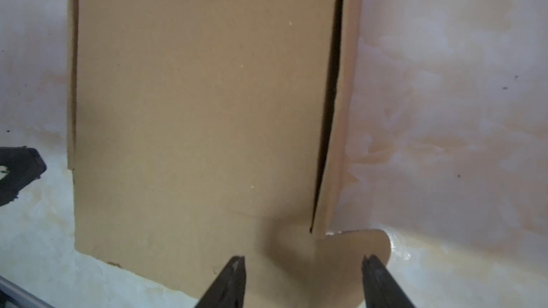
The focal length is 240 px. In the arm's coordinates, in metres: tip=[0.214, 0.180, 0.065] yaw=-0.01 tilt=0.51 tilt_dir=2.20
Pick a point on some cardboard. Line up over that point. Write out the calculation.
Cardboard: at (216, 24)
Spot straight below the gripper: (305, 259)
Error right in the picture: about -0.041 m
Error up in the picture: about 0.095 m
Picture right, in the arm's axes = (cos(yaw), sin(yaw)) = (cos(-0.01), sin(-0.01)) = (1.000, -0.010)
Picture up, in the arm's axes = (-sin(yaw), cos(yaw)) = (0.010, 1.000)
Move = error right * picture right + error up * picture up = -0.041 * (1.000, -0.010) + 0.095 * (0.010, 1.000) = (-0.040, 0.095) m
Target = tip + move = (0.214, 0.180) + (-0.040, 0.095) = (0.174, 0.275) m
Distance to move = sqrt((-0.040)^2 + 0.095^2) = 0.103 m
Already lined up (within 0.02 m)? 0.103 >= 0.02, so no
